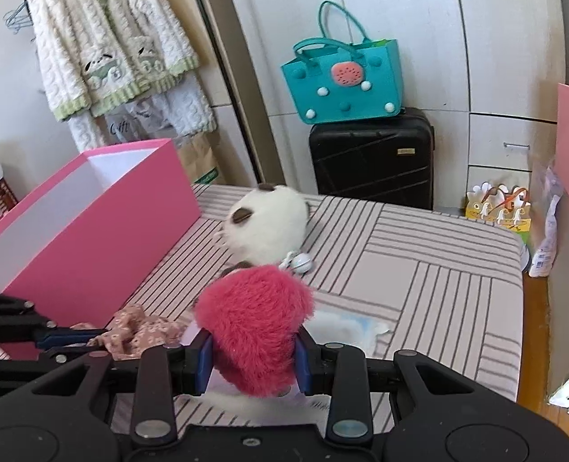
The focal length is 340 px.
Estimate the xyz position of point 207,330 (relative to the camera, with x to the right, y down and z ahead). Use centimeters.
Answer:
(-3.2, 4.1, 13.2)

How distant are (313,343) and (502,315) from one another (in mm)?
183

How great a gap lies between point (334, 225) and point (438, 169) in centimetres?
84.4

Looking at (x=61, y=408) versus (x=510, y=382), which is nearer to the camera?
(x=61, y=408)

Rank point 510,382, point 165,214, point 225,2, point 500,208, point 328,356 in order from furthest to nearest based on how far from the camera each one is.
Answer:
point 225,2 > point 500,208 > point 165,214 > point 510,382 > point 328,356

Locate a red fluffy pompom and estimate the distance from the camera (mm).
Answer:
(256,319), 132 mm

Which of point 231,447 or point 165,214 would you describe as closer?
point 231,447

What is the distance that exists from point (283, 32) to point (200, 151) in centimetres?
55.9

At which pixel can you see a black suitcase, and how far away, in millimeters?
(372, 158), 846 millimeters

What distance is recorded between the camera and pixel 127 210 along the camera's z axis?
0.30 metres

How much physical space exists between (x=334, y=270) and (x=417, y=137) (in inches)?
25.02

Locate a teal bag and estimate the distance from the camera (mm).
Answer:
(345, 82), 769 mm

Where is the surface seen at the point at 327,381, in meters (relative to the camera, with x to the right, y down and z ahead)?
(0.015, 0.049, 0.101)

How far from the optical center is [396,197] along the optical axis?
895 millimetres

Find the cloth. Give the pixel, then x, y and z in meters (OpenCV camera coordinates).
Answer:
[144, 332], at (-0.095, 0.069, 0.205)

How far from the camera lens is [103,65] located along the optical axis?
0.84 m

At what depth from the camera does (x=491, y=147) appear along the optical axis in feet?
2.90

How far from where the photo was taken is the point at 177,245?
365mm

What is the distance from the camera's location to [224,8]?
1.05 metres

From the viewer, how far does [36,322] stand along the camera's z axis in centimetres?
17.2

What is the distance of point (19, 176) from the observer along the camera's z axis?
1126 millimetres
